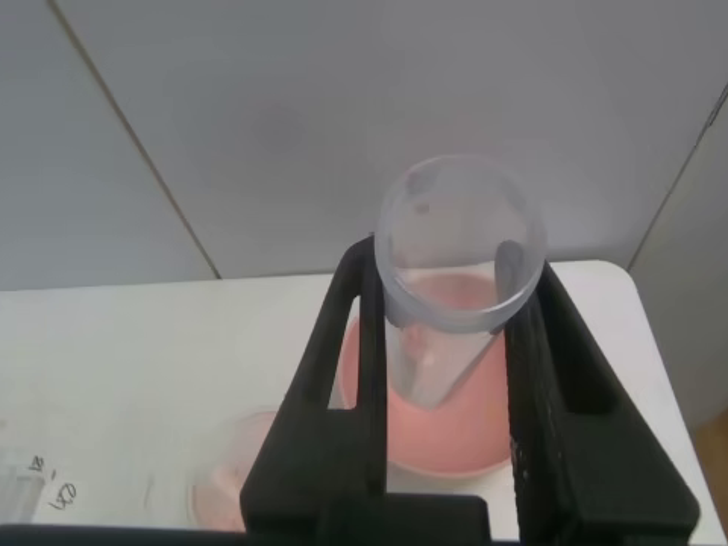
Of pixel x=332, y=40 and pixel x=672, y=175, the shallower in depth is pixel x=332, y=40.
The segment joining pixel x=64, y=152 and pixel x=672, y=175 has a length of 17.8 inches.
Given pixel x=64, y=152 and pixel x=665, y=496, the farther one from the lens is pixel x=64, y=152.
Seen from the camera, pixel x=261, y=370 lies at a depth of 16.6 inches.
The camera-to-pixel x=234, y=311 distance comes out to 18.1 inches.
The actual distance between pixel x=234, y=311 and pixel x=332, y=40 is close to 10.4 inches.
